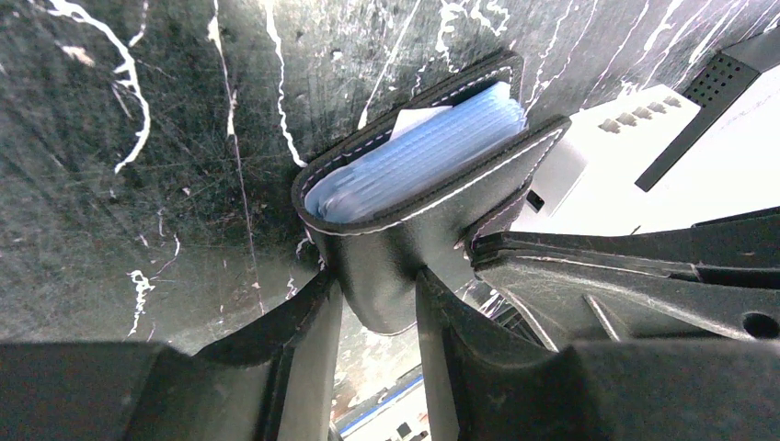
Checking: how far is the card holder seen at (x=374, y=250) from my camera right now? A rough figure will do. The depth is 106 mm.
